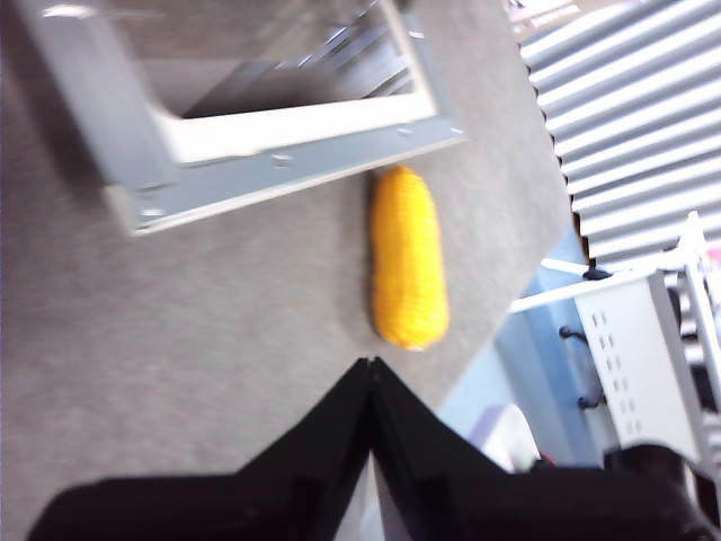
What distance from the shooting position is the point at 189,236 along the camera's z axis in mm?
256

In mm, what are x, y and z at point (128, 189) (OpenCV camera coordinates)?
(-87, -30, 187)

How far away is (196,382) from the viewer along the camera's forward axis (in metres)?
0.242

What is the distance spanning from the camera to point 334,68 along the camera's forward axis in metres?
0.373

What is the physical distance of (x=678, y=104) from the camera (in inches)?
103.38

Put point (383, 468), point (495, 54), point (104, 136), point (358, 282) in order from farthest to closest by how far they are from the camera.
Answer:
1. point (495, 54)
2. point (358, 282)
3. point (104, 136)
4. point (383, 468)

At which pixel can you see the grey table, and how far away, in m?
[204,339], 0.250 m

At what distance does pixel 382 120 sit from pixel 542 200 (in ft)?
1.277

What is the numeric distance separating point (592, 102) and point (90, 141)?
123.81 inches

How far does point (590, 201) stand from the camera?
3.069 metres

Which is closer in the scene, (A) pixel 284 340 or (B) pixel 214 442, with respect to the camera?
(B) pixel 214 442

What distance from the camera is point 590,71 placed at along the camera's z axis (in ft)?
9.274

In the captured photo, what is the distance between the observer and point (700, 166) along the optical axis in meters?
2.656

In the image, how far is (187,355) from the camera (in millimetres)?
242

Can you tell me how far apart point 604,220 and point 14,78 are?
324.9cm

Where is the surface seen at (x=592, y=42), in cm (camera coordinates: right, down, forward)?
(120.0, -123.3, 276.9)

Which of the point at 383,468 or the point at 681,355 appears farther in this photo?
the point at 681,355

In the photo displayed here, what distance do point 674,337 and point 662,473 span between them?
1.592 meters
